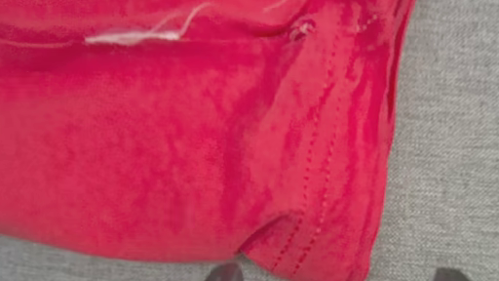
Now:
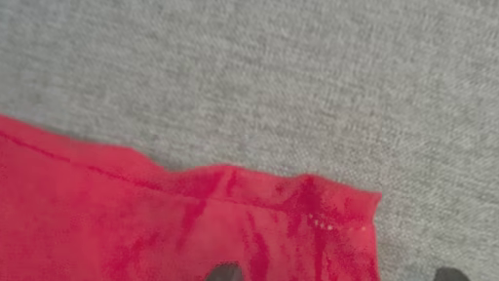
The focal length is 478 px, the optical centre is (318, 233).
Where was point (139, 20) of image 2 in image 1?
out of view
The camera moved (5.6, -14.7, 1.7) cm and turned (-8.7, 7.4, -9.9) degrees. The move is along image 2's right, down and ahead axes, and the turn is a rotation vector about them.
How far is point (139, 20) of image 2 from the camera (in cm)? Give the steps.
Match in image 1: out of view, so can't triangulate
Depth by eye ≈ 11.4 cm
